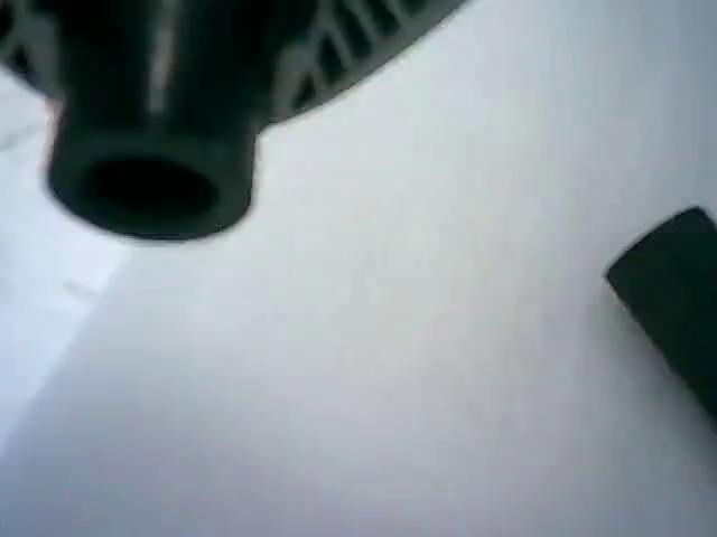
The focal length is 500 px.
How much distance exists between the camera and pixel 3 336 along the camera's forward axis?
0.658 ft

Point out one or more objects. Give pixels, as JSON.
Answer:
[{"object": "black sleeve", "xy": [152, 169]}]
